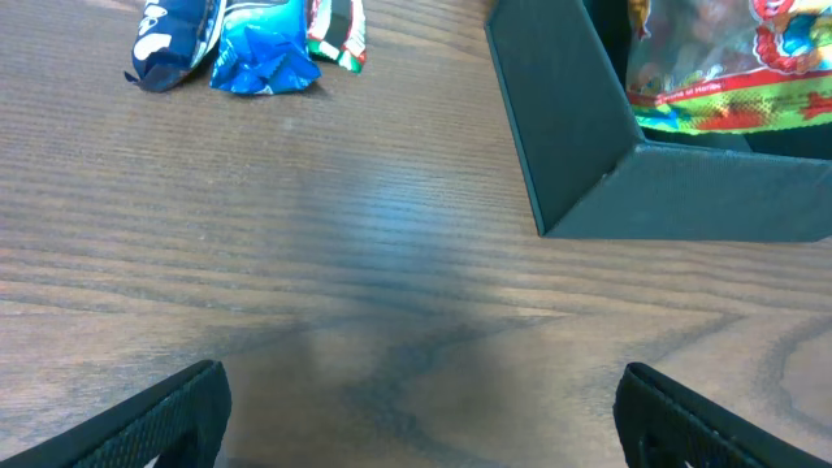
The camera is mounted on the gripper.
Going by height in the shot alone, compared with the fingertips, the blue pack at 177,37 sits higher.
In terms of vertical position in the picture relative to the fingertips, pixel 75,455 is further down.
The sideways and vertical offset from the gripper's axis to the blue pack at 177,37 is 11.8 cm left and 6.9 cm up.
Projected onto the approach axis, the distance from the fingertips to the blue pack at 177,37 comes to 15.5 cm.
